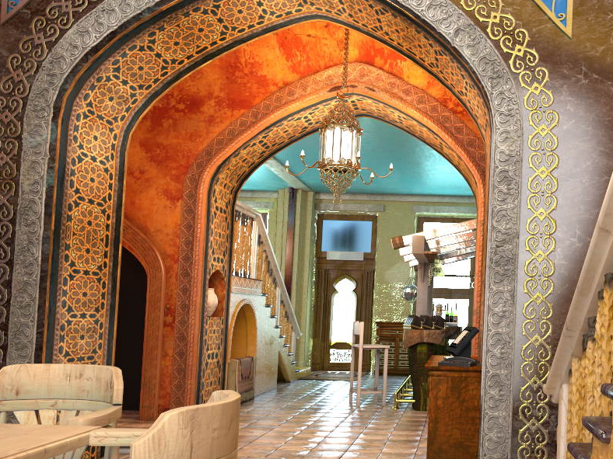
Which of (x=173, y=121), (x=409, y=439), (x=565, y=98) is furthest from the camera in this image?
(x=173, y=121)

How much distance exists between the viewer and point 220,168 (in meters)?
9.42

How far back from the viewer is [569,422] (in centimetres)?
370

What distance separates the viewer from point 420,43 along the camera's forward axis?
6.07m

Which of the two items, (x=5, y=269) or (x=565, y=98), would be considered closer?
(x=565, y=98)

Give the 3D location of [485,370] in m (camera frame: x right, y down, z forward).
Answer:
(1.40, 1.11, 5.00)

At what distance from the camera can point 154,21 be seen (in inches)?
244

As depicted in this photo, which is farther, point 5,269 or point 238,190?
point 238,190

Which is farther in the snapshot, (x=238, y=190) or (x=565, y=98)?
(x=238, y=190)

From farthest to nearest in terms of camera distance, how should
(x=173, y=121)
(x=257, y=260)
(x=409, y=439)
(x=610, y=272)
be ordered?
(x=257, y=260)
(x=173, y=121)
(x=409, y=439)
(x=610, y=272)

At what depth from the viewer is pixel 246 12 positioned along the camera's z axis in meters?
6.60

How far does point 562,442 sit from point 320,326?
42.4ft

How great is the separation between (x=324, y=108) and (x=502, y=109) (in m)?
4.45

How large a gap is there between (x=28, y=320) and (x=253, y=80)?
4565 millimetres

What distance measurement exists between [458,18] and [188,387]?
5.73m

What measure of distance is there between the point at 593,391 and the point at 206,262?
6.71 metres

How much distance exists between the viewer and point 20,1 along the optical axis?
6.34 m

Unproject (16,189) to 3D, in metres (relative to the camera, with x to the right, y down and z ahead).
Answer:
(-2.32, -0.30, 6.16)

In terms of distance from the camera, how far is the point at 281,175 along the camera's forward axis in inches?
588

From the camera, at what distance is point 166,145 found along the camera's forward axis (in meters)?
9.45

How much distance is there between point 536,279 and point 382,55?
456 centimetres

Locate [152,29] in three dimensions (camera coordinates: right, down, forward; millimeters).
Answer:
(-1288, -1696, 6298)

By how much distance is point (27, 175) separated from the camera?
604 centimetres
